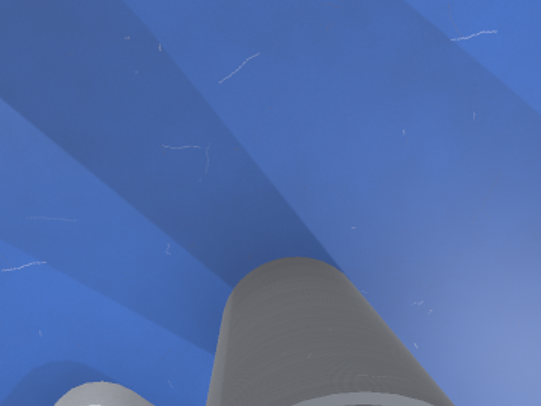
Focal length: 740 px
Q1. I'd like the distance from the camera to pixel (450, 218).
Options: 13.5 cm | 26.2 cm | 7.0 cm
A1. 26.2 cm

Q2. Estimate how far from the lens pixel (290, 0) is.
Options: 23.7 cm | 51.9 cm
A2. 23.7 cm

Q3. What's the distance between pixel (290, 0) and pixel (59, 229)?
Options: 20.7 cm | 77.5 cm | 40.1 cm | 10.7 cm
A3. 10.7 cm

